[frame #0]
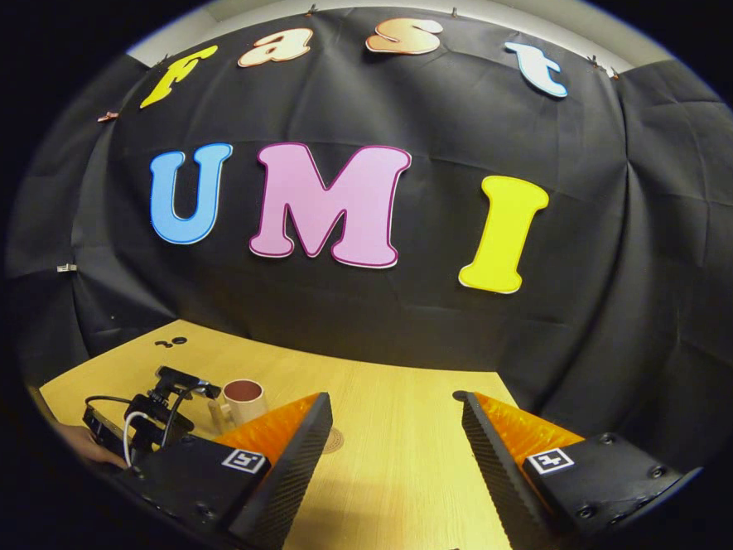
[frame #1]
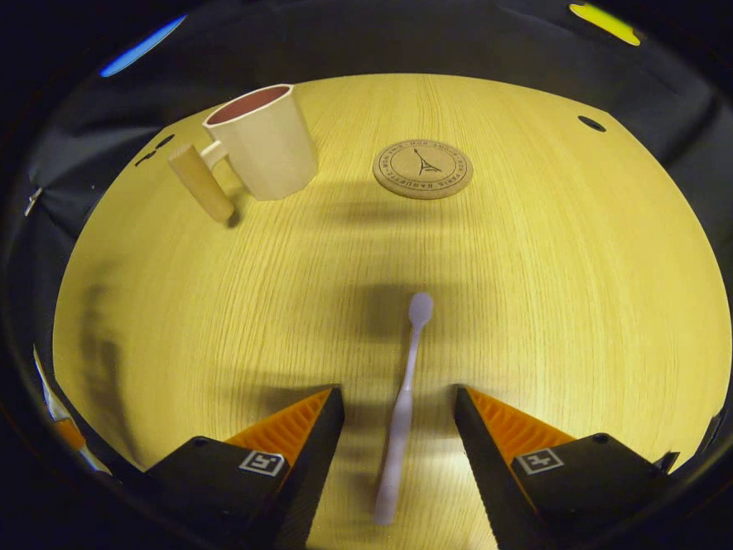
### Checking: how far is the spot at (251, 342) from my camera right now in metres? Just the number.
0.166

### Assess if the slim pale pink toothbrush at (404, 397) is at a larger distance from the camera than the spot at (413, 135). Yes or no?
No.

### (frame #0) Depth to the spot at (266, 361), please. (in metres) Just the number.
0.635

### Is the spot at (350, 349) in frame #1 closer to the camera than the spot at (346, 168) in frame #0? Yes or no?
Yes.

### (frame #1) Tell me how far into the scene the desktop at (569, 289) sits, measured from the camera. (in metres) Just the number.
0.152

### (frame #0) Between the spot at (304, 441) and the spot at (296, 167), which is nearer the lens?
spot at (304, 441)

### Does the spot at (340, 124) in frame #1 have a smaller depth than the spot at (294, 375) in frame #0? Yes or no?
Yes.

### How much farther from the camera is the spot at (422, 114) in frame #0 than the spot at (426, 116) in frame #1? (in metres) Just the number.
0.245

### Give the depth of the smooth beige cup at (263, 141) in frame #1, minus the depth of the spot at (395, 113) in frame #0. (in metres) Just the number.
-0.359

